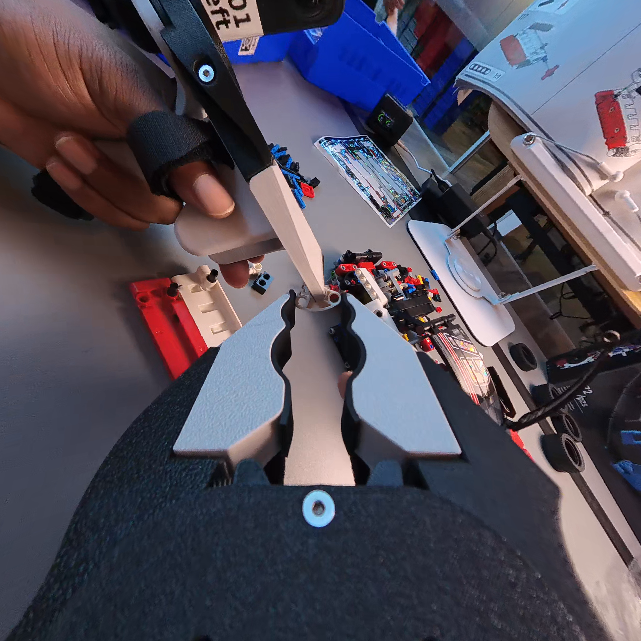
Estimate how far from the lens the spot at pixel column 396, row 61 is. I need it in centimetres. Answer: About 50.2 cm from the camera.
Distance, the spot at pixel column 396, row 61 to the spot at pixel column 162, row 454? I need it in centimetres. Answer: Straight line: 70.0 cm.
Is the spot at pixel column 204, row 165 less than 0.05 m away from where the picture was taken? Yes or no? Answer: No
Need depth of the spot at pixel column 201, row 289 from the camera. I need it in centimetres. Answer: That's 18.5 cm.
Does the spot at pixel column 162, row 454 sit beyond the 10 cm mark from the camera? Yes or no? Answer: No
